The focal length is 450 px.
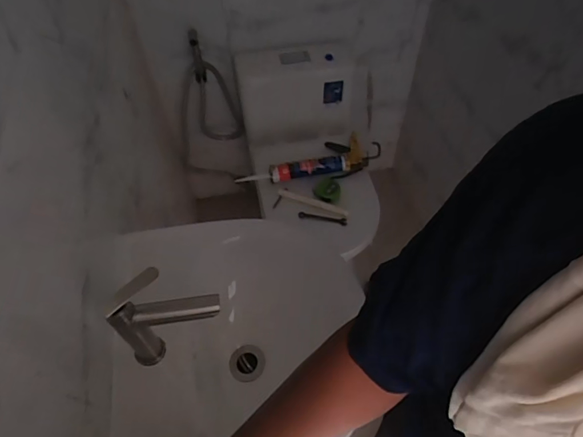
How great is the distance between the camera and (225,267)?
0.770 meters

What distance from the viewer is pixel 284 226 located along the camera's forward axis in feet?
2.587

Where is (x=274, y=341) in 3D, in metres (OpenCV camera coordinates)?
(-0.031, 0.222, 0.818)

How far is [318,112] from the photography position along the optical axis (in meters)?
1.573

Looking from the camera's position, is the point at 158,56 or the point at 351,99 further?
the point at 351,99

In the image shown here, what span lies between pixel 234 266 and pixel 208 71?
89.5 cm

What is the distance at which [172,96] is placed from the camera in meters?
1.507

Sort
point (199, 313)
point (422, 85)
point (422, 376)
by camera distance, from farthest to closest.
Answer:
point (422, 85)
point (199, 313)
point (422, 376)

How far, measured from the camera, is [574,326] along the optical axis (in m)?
0.197

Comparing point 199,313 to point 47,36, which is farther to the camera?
point 47,36

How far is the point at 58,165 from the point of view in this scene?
0.649m

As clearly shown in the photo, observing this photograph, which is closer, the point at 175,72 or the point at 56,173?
the point at 56,173

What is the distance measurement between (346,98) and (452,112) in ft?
1.456

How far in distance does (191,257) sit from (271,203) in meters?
0.635

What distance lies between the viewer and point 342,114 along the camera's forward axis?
168.4cm

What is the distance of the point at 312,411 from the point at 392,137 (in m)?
1.568

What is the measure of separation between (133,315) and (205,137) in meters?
1.270

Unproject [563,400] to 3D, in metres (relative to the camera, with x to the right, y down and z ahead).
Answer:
(0.127, 0.085, 0.201)

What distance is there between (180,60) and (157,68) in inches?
2.86

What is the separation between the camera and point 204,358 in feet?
2.552

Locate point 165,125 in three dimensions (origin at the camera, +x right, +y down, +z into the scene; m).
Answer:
(-0.439, -0.328, 1.614)

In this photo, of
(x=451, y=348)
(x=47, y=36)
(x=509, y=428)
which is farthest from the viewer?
(x=47, y=36)

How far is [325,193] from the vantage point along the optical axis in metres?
1.342
